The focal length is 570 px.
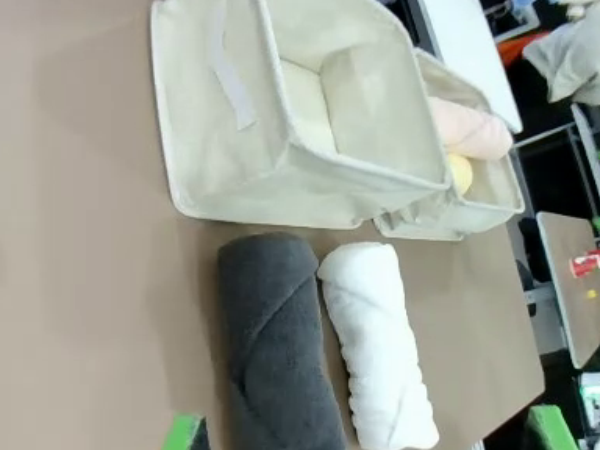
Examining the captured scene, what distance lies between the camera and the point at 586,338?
2017mm

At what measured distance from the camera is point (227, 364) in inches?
17.81

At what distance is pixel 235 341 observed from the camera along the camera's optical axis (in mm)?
437

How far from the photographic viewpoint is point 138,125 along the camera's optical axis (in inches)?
18.05

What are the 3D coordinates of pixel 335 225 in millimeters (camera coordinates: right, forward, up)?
(39, 629, -1)

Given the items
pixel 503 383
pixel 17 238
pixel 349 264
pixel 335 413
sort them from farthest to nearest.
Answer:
pixel 503 383
pixel 349 264
pixel 335 413
pixel 17 238

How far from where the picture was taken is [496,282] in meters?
1.007

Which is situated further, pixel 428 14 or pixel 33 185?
pixel 428 14

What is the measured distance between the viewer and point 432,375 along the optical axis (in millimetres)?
705

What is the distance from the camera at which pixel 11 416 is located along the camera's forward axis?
301mm

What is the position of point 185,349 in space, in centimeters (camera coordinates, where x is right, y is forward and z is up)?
(-9.0, 42.6, -9.4)

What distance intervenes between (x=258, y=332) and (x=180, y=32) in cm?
27.3

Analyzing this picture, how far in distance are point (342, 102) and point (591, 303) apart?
2046mm

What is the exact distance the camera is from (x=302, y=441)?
0.396 m

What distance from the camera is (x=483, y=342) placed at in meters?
0.875

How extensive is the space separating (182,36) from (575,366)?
1832 millimetres

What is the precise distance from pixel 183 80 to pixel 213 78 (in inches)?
1.36

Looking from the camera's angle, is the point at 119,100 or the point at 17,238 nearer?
the point at 17,238

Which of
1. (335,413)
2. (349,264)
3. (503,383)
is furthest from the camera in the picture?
(503,383)

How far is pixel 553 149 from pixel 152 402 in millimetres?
4195

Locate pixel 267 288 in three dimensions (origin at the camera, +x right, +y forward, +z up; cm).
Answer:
(-2.5, 43.7, -4.9)

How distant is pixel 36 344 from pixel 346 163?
10.32 inches

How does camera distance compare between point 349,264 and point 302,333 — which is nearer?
point 302,333
